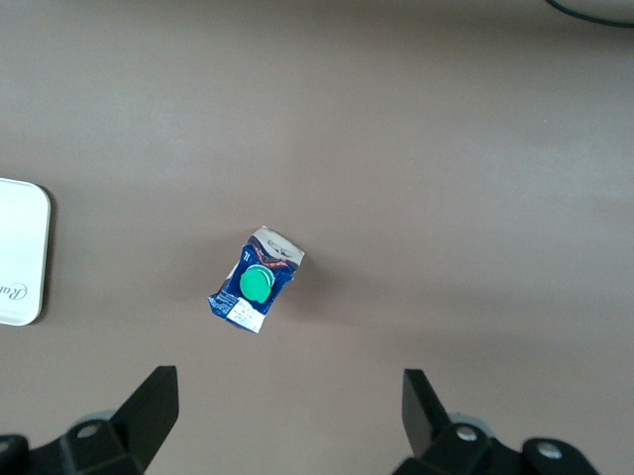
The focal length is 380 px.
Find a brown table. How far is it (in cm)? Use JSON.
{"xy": [475, 147], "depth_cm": 54.8}
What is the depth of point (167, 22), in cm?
53.4
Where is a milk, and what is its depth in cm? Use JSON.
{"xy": [256, 281], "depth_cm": 37.5}
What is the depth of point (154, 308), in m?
0.585
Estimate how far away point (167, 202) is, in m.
0.565
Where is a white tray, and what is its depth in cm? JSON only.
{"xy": [23, 253], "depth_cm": 57.2}
